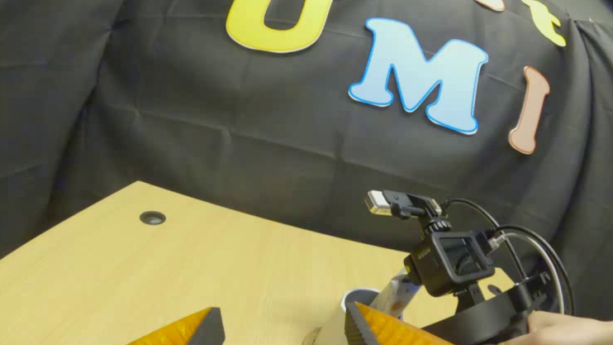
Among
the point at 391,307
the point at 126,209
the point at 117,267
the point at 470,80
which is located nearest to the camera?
the point at 391,307

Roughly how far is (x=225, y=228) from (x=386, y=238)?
0.579m

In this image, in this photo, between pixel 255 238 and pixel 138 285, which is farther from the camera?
pixel 255 238

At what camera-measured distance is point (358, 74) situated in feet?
2.528

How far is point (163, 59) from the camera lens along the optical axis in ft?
2.497

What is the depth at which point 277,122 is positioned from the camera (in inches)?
31.84

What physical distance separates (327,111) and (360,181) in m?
0.274

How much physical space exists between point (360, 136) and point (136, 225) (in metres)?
0.685

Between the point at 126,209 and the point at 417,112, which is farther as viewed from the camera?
the point at 417,112

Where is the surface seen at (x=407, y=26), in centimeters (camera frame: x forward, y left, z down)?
(71.0, -34.3, -55.8)

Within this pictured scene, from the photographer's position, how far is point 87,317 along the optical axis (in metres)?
0.228

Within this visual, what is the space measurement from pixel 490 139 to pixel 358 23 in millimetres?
626

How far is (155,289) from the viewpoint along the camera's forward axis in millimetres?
346

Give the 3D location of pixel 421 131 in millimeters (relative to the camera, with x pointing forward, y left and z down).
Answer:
(794, -374, -157)

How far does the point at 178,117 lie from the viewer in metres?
0.809

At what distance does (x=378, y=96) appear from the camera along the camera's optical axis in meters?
0.773

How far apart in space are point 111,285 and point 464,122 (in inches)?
41.31

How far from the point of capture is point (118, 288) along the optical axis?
312 millimetres

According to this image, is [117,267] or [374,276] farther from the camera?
[374,276]

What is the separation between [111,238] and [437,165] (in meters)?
0.946

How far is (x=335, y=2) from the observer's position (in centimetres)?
70.7

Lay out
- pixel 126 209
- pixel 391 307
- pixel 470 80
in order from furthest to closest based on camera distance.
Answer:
pixel 470 80, pixel 126 209, pixel 391 307

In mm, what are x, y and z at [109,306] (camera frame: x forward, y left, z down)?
(268, 298, 225)
